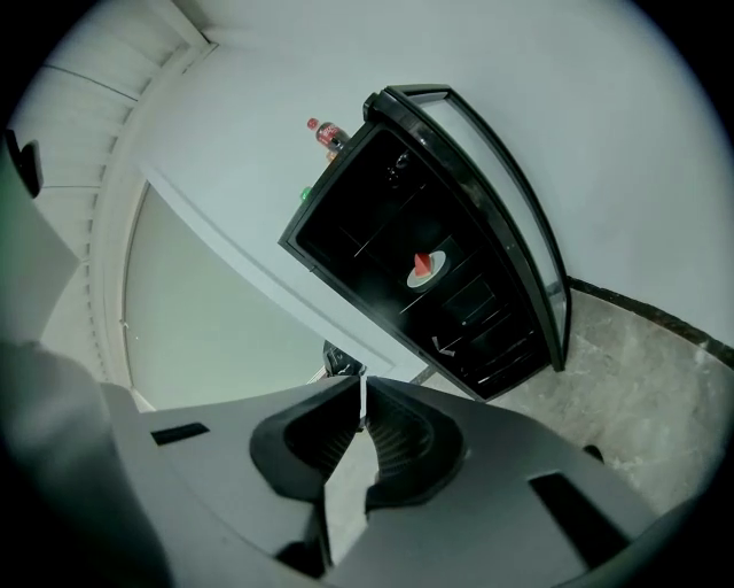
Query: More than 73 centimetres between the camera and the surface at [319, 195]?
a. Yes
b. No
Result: b
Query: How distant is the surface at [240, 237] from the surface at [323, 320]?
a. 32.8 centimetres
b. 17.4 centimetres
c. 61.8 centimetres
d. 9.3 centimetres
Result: c
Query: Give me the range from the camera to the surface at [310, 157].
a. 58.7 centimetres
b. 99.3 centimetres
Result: a
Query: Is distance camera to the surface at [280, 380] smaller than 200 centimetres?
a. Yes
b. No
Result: a
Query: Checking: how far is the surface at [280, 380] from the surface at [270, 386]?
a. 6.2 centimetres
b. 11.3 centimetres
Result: b
